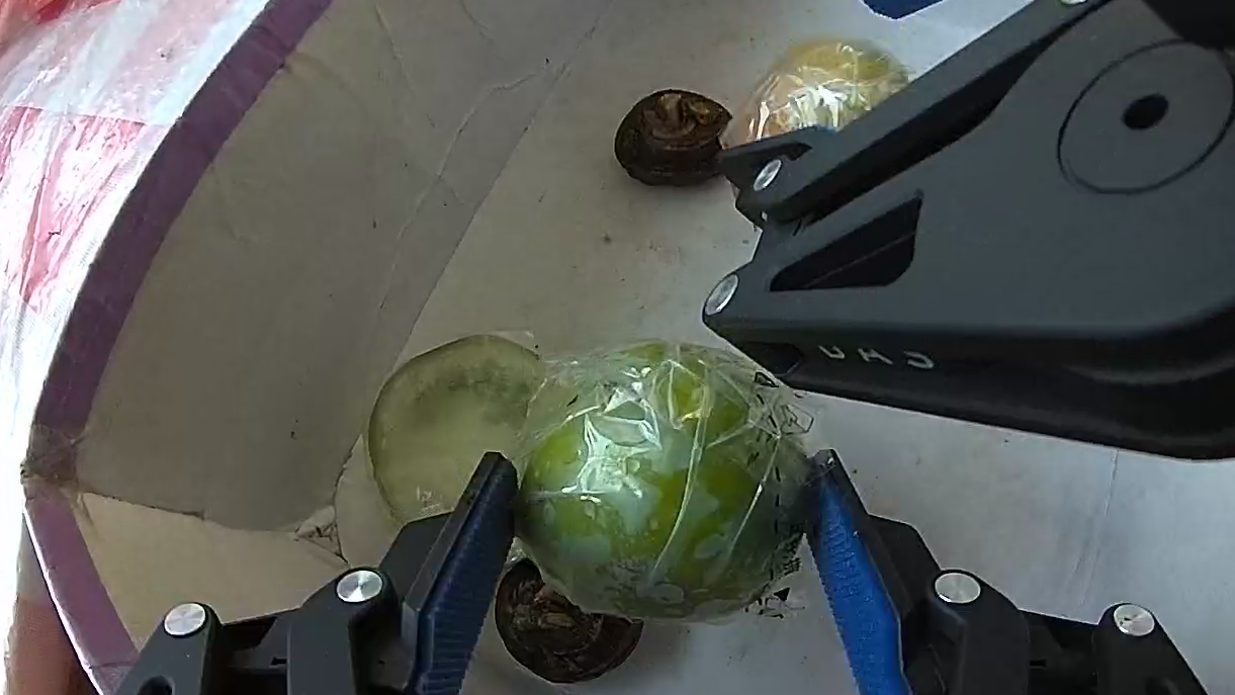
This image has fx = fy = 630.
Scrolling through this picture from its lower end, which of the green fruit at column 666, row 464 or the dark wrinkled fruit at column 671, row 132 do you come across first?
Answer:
the green fruit
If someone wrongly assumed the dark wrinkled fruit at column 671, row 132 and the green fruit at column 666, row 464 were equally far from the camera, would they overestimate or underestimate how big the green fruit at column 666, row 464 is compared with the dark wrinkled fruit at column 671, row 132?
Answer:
overestimate
